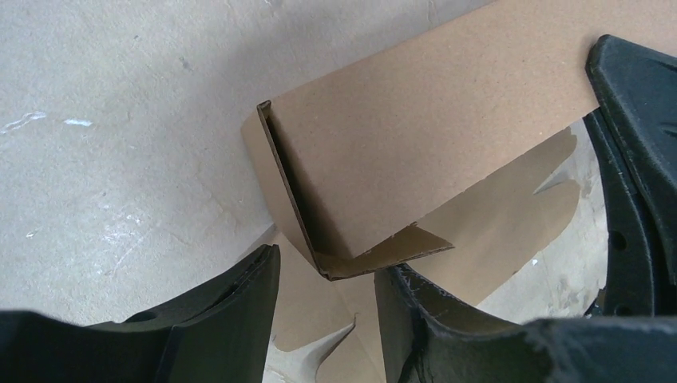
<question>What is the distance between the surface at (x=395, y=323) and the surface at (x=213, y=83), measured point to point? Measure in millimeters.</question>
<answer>141 millimeters</answer>
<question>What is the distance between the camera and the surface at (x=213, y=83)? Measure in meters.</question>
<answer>0.169 meters</answer>
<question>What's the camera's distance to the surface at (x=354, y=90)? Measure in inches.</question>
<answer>3.8 inches</answer>
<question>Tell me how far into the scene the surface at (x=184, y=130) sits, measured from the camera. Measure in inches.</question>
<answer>6.6 inches</answer>
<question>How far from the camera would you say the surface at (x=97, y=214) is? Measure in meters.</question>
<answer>0.158 meters</answer>
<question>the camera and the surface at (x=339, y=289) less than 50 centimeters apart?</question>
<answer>yes</answer>
